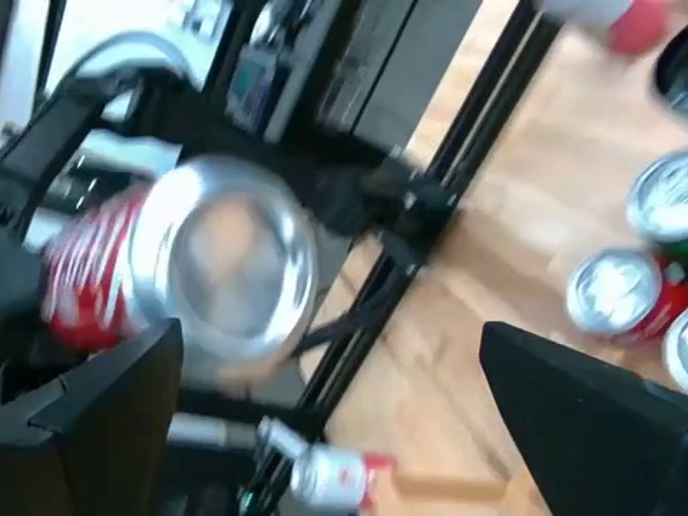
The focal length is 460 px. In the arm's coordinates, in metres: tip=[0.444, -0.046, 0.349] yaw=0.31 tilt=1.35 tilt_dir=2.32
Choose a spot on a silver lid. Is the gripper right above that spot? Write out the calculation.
Silver lid: at (684, 194)
Spot straight below the gripper: right of the picture
Error right in the picture ≈ 0.029 m, ignoring height (the point only appears left of the landing spot because of the viewpoint)
Error up in the picture ≈ 0.140 m
Picture right, in the arm's axes = (cos(yaw), sin(yaw)) = (cos(0.31), sin(0.31)) = (0.952, 0.305)
Picture up, in the arm's axes = (-sin(yaw), cos(yaw)) = (-0.305, 0.952)
Move = error right × picture right + error up × picture up = 0.029 × (0.952, 0.305) + 0.140 × (-0.305, 0.952) = (-0.015, 0.142) m
Target = tip + move = (0.444, -0.046) + (-0.015, 0.142) = (0.429, 0.096) m
Length of the move = √((-0.015)² + 0.142²) = 0.143 m
Lined up (within 0.02 m)? 0.143 ≥ 0.02, so no
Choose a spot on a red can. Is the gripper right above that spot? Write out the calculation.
Red can: at (92, 314)
Spot straight below the gripper: right of the picture
Error right in the picture ≈ -0.079 m
Error up in the picture ≈ 0.036 m
Picture right, in the arm's axes = (cos(yaw), sin(yaw)) = (cos(0.31), sin(0.31)) = (0.952, 0.305)
Picture up, in the arm's axes = (-sin(yaw), cos(yaw)) = (-0.305, 0.952)
Move = error right × picture right + error up × picture up = -0.079 × (0.952, 0.305) + 0.036 × (-0.305, 0.952) = (-0.086, 0.010) m
Target = tip + move = (0.444, -0.046) + (-0.086, 0.010) = (0.358, -0.036) m
Length of the move = √((-0.086)² + 0.010²) = 0.087 m
Lined up (within 0.02 m)? 0.087 ≥ 0.02, so no
